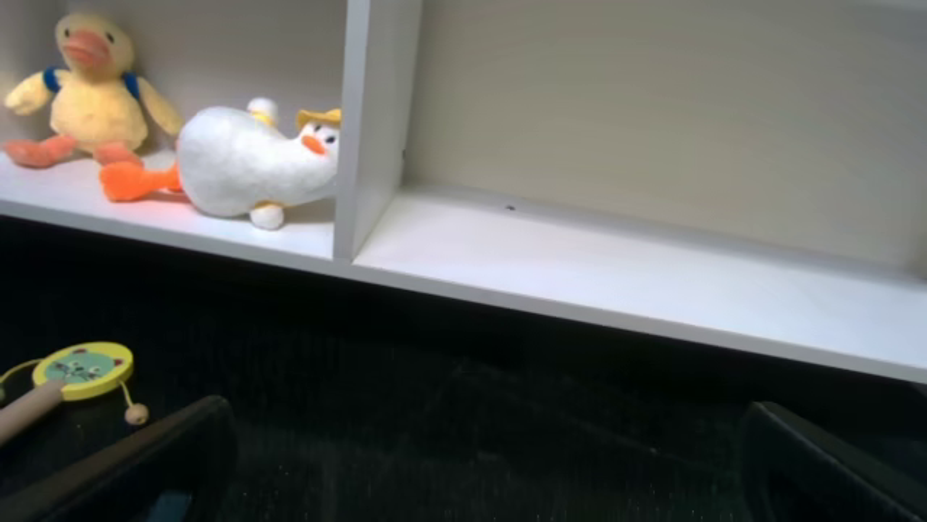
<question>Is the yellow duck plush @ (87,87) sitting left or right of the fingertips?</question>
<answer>left</answer>
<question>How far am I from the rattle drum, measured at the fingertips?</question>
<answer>30.5 centimetres</answer>
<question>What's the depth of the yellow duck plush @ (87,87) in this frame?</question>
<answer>37.5 centimetres</answer>
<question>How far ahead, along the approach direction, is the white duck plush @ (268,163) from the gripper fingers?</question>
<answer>23.3 centimetres</answer>
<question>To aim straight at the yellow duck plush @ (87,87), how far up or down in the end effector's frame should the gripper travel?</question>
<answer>up: 2.1 centimetres</answer>
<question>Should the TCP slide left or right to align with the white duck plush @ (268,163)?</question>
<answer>left</answer>
